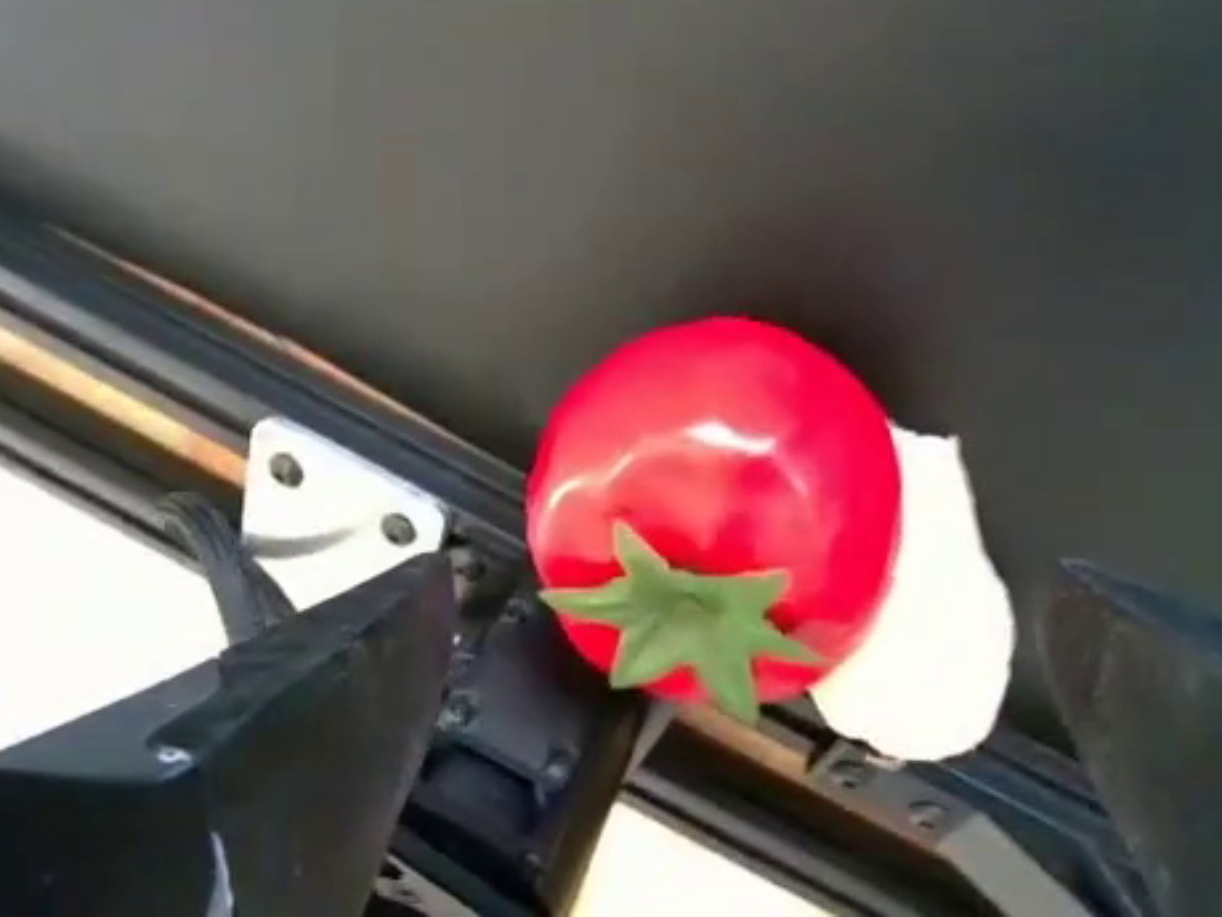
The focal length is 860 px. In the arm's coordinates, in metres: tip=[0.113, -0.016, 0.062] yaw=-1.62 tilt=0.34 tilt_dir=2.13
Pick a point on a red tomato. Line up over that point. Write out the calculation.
Red tomato: at (718, 461)
Spot straight below the gripper: (754, 487)
Offset right in the picture ~ -0.006 m
Offset up in the picture ~ 0.003 m
Picture right, in the arm's axes = (cos(yaw), sin(yaw)) = (cos(-1.62), sin(-1.62)) = (-0.049, -0.999)
Picture up, in the arm's axes = (-sin(yaw), cos(yaw)) = (0.999, -0.049)
Move = offset right * picture right + offset up * picture up = -0.006 * (-0.049, -0.999) + 0.003 * (0.999, -0.049) = (0.003, 0.006) m
New position = tip + move = (0.113, -0.016) + (0.003, 0.006) = (0.116, -0.010) m
Distance to move = sqrt(0.003**2 + 0.006**2) = 0.007 m
Lined up already (within 0.02 m)? 0.007 < 0.02, so yes
